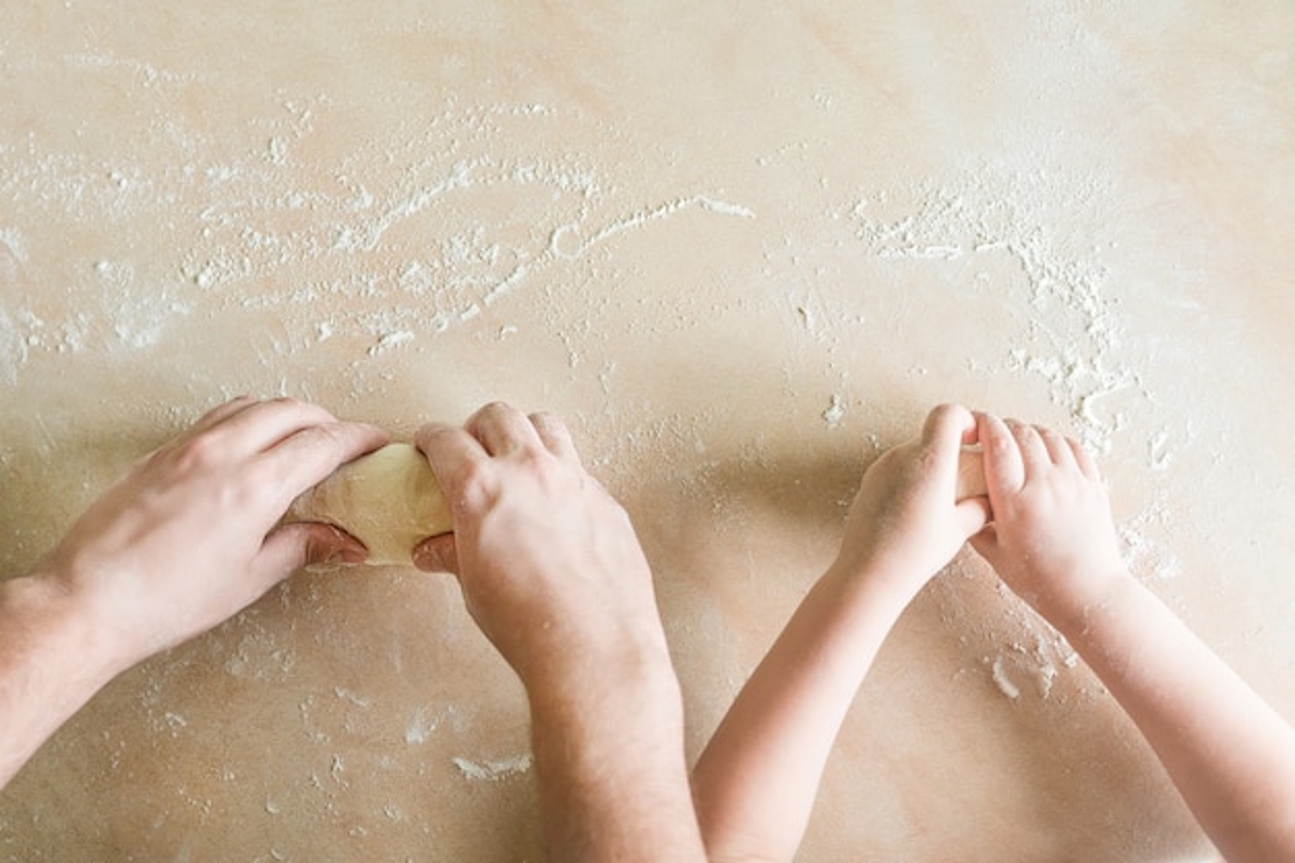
depth reading for the pale dough seen at (x=381, y=503): 72.1 centimetres
depth reading for the spot at (x=143, y=410): 76.5 centimetres
depth reading for the spot at (x=98, y=141): 77.8 centimetres
depth reading for the spot at (x=226, y=7): 79.1 centimetres
depth reading for the spot at (x=29, y=38): 78.0 centimetres
